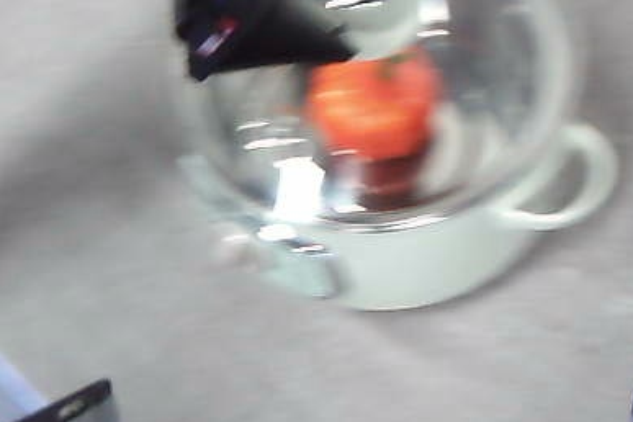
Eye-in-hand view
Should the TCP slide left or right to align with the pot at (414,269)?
Right.
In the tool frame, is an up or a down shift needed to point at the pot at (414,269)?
Down.
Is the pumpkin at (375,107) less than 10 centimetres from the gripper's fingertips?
Nope.
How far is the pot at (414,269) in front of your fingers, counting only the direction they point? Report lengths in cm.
27.7 centimetres.
